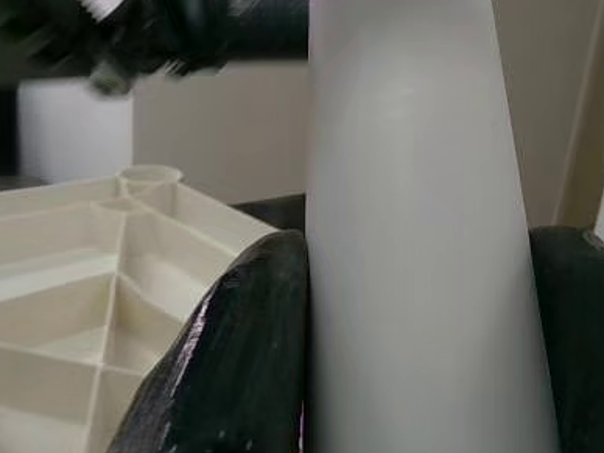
At what distance from the camera does the spot at [363, 360] appear?
[A] 4 centimetres
[B] 17 centimetres
[C] 8 centimetres
C
Is the spot at [408, 2] in front of the spot at [263, 366], as seen from the camera?
[A] Yes
[B] No
B
which one is more distant the spot at [27, 408] or the spot at [126, 198]
[A] the spot at [126, 198]
[B] the spot at [27, 408]
A
From the camera, how far is the spot at [388, 399]?
[A] 7 centimetres
[B] 4 centimetres
A
Has the spot at [414, 265] got more than 19 centimetres of space between it and the camera?
[A] Yes
[B] No
B
